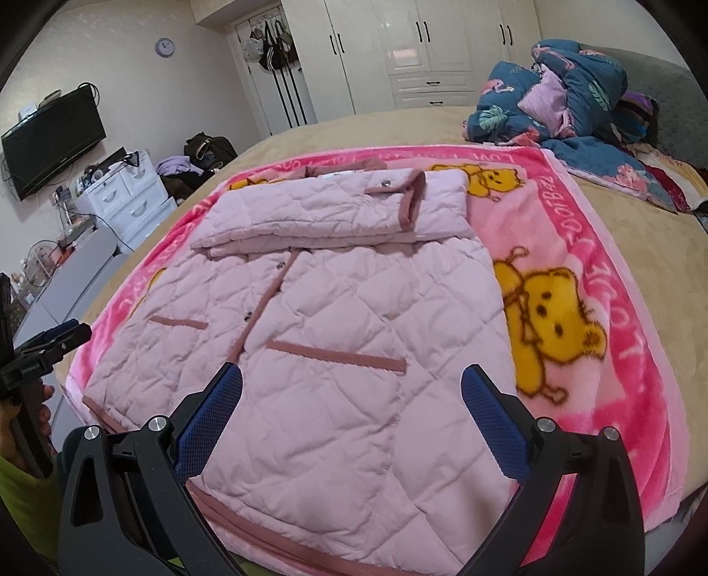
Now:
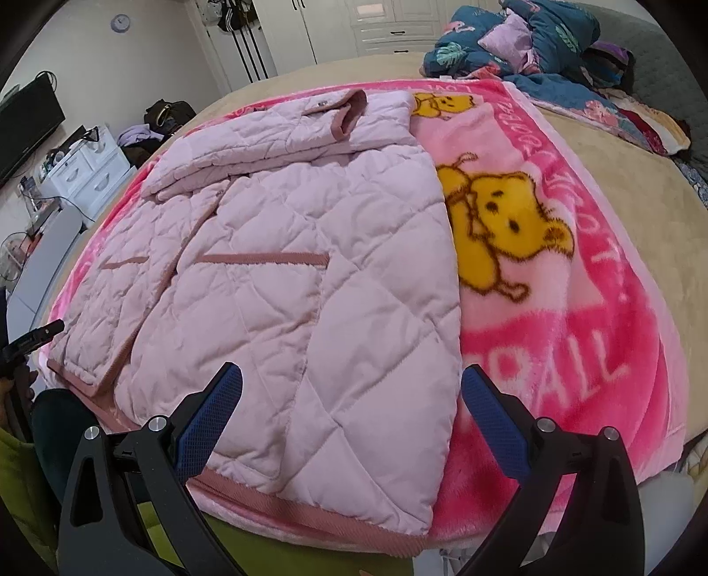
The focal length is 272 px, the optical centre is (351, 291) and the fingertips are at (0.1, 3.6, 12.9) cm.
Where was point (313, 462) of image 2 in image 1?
[397, 538]
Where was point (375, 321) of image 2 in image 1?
[453, 432]
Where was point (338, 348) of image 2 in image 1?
[424, 454]
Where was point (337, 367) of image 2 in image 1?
[423, 469]
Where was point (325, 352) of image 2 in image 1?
[412, 456]
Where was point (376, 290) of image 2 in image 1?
[452, 403]
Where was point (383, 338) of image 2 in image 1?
[459, 446]
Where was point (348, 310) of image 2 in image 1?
[429, 420]
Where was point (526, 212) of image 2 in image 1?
[569, 314]
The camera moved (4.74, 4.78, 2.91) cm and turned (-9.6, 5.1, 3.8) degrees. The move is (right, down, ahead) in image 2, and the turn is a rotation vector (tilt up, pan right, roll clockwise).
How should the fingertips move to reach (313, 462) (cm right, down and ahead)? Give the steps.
Match in image 1: (397, 538)
Lens distortion: too large to triangulate
Estimated depth ≈ 11.4 cm
Right of the camera ≈ -1.9 cm
Down from the camera ≈ 8.5 cm
From the fingertips = (right, down, depth) − fingertips = (-1.9, 8.5, 11.4) − (0.1, 3.6, 12.9) = (-2.0, 4.9, -1.5) cm
Is that point where the fingertips would close? no
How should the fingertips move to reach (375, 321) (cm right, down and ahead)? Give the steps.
Match in image 1: (453, 432)
Lens distortion: too large to triangulate
Estimated depth ≈ 15.1 cm
Right of the camera = (x − centre x) × depth ÷ focal length = (375 − 351) × 15.1 ÷ 272 = 1.3 cm
Down from the camera = (y − centre y) × depth ÷ focal length = (321 − 291) × 15.1 ÷ 272 = 1.7 cm
From the fingertips = (right, down, depth) − fingertips = (1.3, 1.7, 15.1) − (0.1, 3.6, 12.9) = (1.2, -1.9, 2.2) cm
Is that point where the fingertips would close? no
